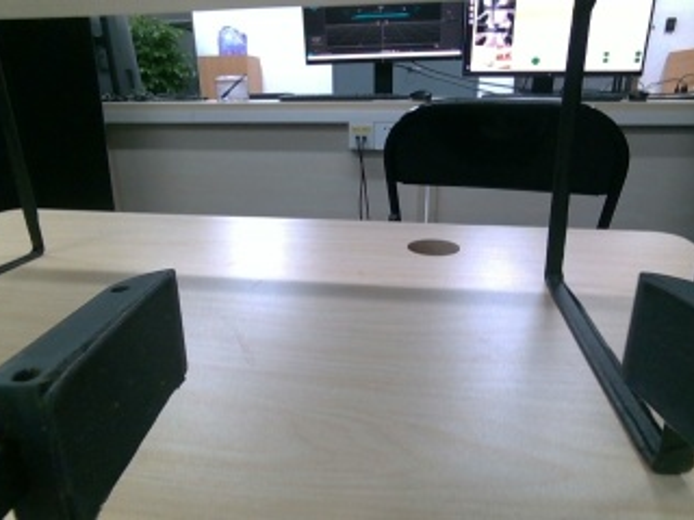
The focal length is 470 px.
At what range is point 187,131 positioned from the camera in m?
1.622

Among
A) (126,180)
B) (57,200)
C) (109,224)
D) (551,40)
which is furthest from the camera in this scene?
(126,180)

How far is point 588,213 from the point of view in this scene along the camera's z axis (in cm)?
143.1

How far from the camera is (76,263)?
1.404ft

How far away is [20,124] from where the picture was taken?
132.6 cm

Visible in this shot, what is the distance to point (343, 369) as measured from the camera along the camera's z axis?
0.853 ft

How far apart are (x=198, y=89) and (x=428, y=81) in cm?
341.7

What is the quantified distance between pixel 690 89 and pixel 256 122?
1543mm

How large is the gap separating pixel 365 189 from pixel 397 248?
3.764ft

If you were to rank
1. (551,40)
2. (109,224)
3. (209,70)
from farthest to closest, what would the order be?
1. (209,70)
2. (551,40)
3. (109,224)

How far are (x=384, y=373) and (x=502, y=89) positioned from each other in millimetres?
1733

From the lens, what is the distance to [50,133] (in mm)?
1338

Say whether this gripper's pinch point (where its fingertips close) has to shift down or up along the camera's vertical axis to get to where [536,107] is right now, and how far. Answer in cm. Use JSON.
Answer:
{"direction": "up", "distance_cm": 25.8}

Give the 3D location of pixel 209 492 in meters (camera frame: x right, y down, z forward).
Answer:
(-0.053, 0.090, 0.183)

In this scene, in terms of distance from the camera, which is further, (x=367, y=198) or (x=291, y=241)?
(x=367, y=198)

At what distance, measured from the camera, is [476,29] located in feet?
5.284

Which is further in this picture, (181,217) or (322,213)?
(322,213)

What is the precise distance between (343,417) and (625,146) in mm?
772

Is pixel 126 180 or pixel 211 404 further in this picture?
pixel 126 180

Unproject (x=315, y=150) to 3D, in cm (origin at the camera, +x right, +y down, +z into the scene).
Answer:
(-10.3, -36.3, 156.3)

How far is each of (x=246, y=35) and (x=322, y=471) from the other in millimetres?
4861

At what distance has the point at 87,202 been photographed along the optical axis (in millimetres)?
1398

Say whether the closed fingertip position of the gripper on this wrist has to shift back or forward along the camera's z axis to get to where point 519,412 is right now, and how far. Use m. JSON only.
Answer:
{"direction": "forward", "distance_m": 0.109}

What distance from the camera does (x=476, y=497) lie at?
0.176m

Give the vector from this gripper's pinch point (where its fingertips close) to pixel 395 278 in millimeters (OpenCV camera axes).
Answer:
(28, 9, 267)

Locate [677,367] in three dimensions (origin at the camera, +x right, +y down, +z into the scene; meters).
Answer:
(0.058, 0.019, 0.081)

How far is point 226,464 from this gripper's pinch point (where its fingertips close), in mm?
130
